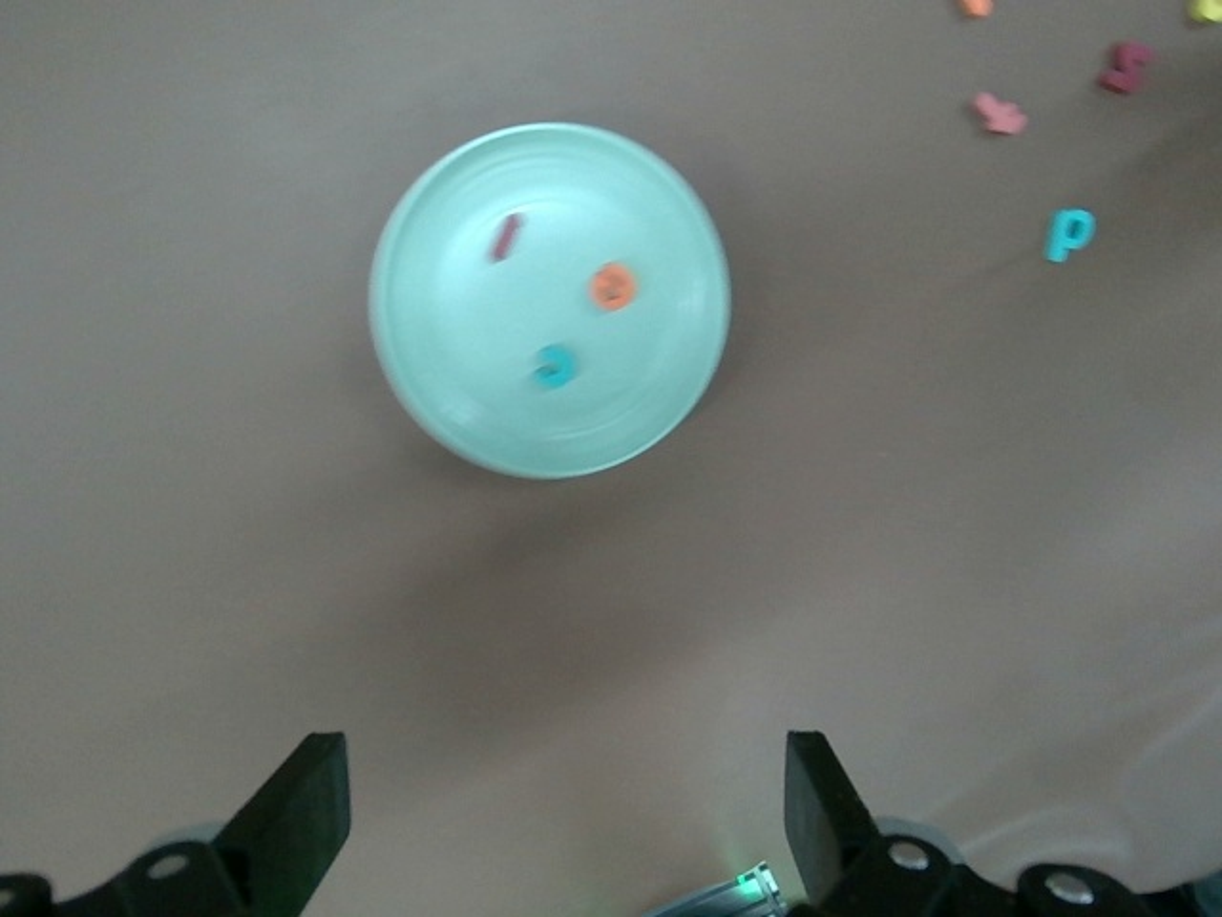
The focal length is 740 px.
Query: 30cm: is the green plate wider than that? Yes or no?
Result: No
Query: depth from camera for the green plate
In cm, please.
Result: 44.7
